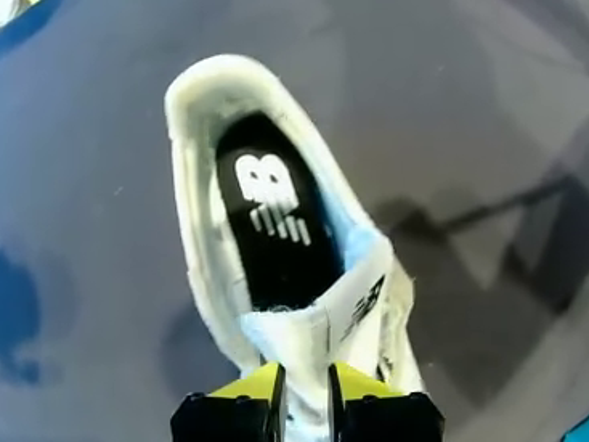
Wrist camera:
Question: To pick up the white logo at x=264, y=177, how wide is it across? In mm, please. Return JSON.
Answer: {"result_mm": 23}

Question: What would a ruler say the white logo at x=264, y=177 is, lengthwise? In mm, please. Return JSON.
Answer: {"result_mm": 49}

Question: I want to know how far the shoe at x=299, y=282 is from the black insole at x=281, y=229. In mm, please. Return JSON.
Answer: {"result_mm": 32}

